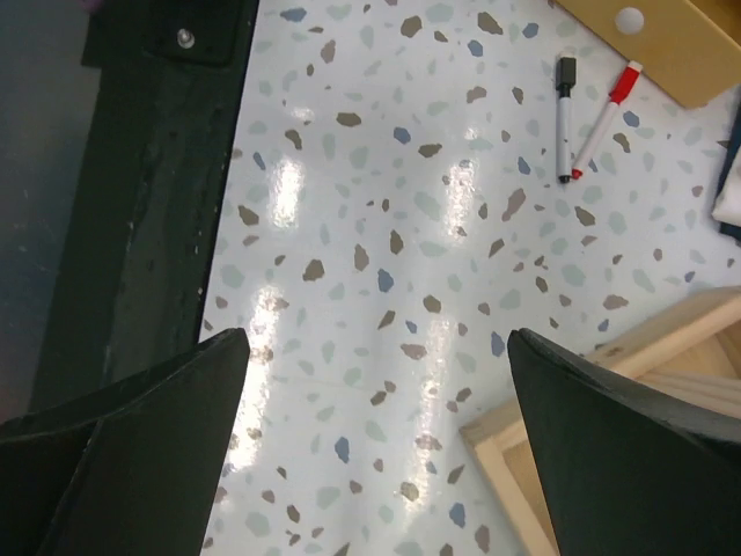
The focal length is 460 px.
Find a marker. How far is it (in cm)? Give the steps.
Pixel: (631, 72)
Endpoints: (572, 176), (637, 62)
Apparent size = √((637 − 572)² + (176 − 62)²) = 131 px
True size ≈ 11.3 cm
Distance from the camera = focal length × true size / apparent size = 460 × 11.3 / 131 = 39.7 cm
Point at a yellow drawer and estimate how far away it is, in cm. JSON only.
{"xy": [688, 51], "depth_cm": 34.1}
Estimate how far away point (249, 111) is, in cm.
37.2
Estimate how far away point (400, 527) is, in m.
0.349
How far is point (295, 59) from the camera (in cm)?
37.7
